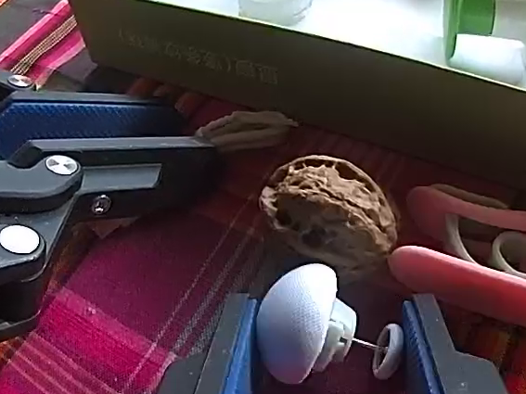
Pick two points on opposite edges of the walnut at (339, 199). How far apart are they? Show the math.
Real size: about 2.3 cm
Endpoints: (303, 254), (360, 169)
Apparent size = sqrt((360 - 303)^2 + (254 - 169)^2) = 102 px
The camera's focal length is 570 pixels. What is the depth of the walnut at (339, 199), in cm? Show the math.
Distance from the camera = focal length * real size / apparent size = 570 * 2.3 / 102 = 12.9 cm
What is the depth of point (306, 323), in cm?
10.6
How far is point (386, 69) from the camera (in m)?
0.14
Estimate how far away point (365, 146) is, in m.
0.16
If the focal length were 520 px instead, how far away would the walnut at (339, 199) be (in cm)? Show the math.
Distance from the camera = focal length * real size / apparent size = 520 * 2.3 / 102 = 11.7 cm
